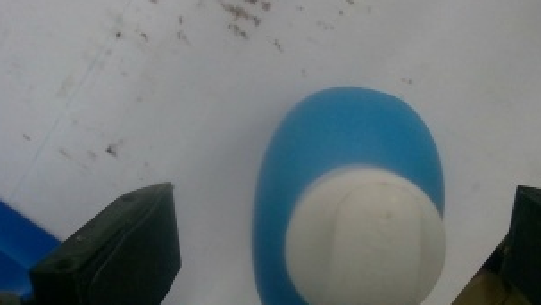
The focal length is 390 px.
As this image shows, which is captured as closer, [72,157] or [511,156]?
[511,156]

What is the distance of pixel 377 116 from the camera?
0.334 feet

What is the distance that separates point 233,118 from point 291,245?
0.19 meters

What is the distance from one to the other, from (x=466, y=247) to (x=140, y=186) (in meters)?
0.23

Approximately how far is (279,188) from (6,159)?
0.26 m

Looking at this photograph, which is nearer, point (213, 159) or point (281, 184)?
point (281, 184)

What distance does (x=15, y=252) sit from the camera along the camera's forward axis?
0.798 feet

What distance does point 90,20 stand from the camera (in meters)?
0.27

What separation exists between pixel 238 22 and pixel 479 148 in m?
0.18

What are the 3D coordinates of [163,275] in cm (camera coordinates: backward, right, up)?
(-9.3, -2.5, -2.9)

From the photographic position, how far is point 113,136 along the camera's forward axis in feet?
0.89

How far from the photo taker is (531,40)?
0.24m

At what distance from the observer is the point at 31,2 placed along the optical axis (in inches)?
10.53

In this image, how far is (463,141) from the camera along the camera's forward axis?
254mm

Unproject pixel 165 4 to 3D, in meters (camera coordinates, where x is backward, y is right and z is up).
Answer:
(-0.261, -0.067, 0.095)

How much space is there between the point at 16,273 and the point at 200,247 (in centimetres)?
10.6

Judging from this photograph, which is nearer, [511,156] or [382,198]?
[382,198]

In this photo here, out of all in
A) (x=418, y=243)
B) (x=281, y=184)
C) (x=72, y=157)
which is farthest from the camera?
(x=72, y=157)

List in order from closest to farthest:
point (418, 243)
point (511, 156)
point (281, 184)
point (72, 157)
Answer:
point (418, 243) < point (281, 184) < point (511, 156) < point (72, 157)

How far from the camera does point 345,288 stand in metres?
0.07

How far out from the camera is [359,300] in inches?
2.90

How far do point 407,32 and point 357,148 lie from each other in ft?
0.63

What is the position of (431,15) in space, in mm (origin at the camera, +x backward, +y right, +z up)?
(-248, 104, 89)
